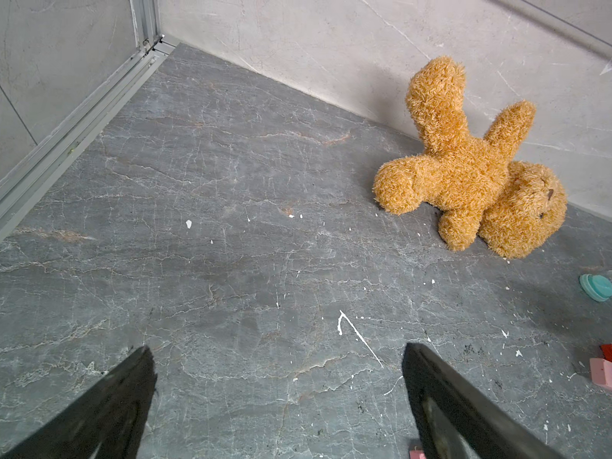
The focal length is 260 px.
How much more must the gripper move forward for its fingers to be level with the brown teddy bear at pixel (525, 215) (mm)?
About 258 mm.
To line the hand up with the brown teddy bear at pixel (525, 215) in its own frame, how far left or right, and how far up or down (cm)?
It's 34.0 cm to the right and 6.9 cm down.
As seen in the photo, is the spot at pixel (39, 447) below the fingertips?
Yes.
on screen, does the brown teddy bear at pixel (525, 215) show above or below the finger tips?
In the image, the brown teddy bear at pixel (525, 215) is above the finger tips.
